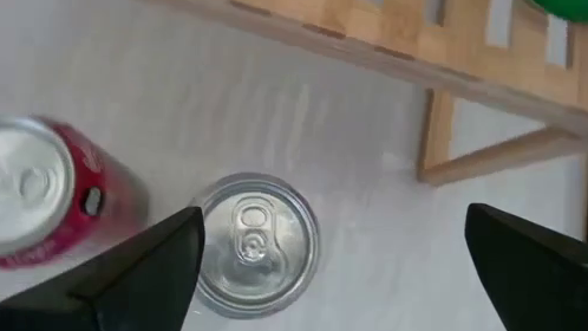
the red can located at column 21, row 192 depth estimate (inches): 5.6
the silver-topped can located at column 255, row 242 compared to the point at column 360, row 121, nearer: silver-topped can located at column 255, row 242
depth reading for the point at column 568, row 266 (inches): 2.9
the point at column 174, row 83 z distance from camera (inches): 11.3
